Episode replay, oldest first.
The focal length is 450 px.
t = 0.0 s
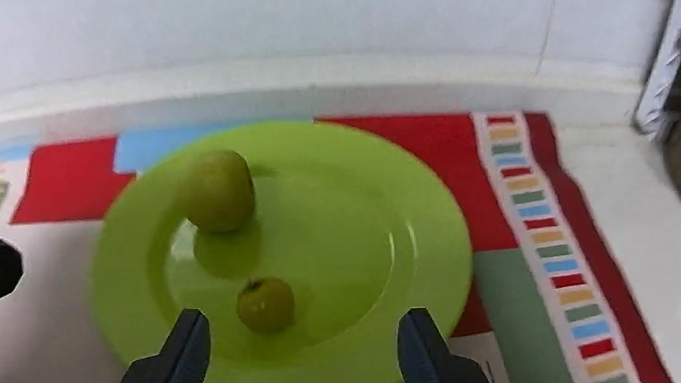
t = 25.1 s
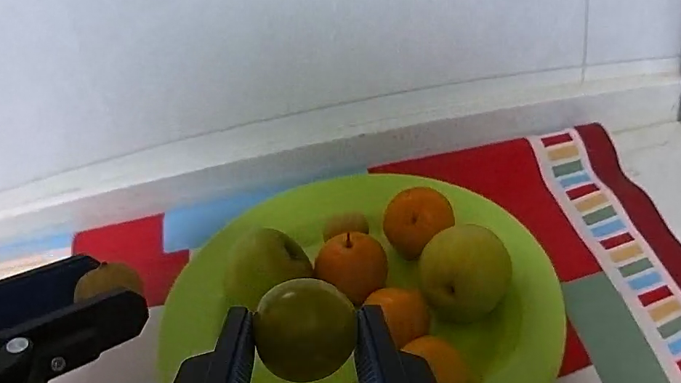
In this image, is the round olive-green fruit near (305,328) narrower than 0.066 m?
yes

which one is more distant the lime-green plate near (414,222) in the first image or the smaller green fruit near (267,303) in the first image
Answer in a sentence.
Of the lime-green plate near (414,222) in the first image and the smaller green fruit near (267,303) in the first image, the one sitting further away is the lime-green plate.

